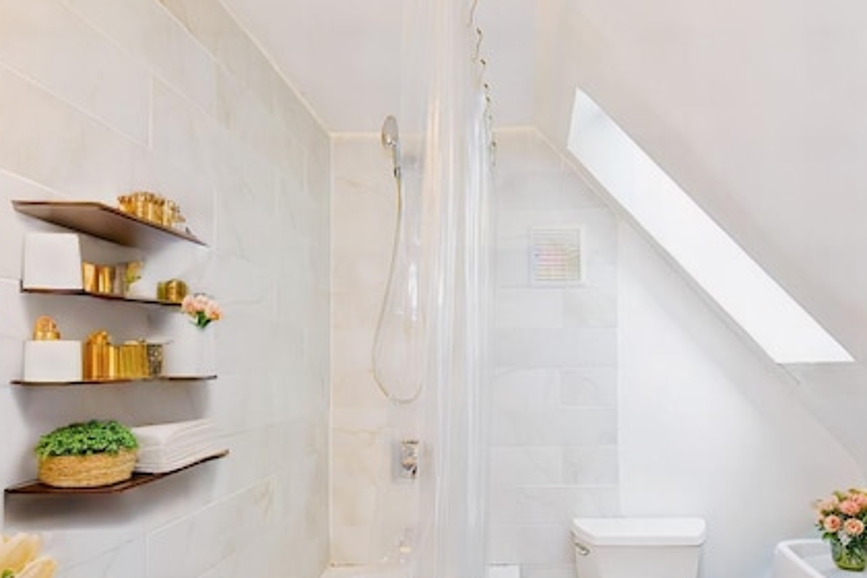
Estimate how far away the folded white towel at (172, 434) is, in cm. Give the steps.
Edges: (135, 437), (214, 428)
True span ≈ 16.7 cm
Span in pixels = √((214 − 135)² + (437 − 428)²) = 80 px
Focal length ≈ 570 px
Distance = focal length × true span / span in pixels = 570 × 16.7 / 80 = 119.0 cm
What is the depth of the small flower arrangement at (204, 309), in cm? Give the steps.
Edges: (186, 295), (215, 323)
True span ≈ 9.3 cm
Span in pixels = √((215 − 186)² + (323 − 295)²) = 40 px
Distance = focal length × true span / span in pixels = 570 × 9.3 / 40 = 132.5 cm
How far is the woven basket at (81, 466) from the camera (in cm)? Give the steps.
Edges: (36, 474), (135, 466)
True span ≈ 17.1 cm
Span in pixels = √((135 − 36)² + (474 − 466)²) = 99 px
Distance = focal length × true span / span in pixels = 570 × 17.1 / 99 = 98.5 cm
